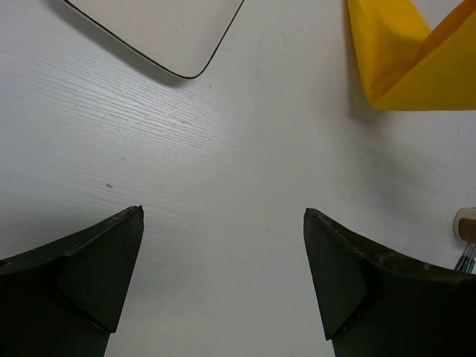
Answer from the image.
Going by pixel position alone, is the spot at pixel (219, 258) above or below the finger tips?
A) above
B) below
B
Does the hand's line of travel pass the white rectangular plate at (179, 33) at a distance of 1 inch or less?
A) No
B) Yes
A
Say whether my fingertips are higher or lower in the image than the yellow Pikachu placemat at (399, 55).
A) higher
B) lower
B
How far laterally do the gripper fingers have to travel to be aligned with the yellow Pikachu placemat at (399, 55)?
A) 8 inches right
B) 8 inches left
A
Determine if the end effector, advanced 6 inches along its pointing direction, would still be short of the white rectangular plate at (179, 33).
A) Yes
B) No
A
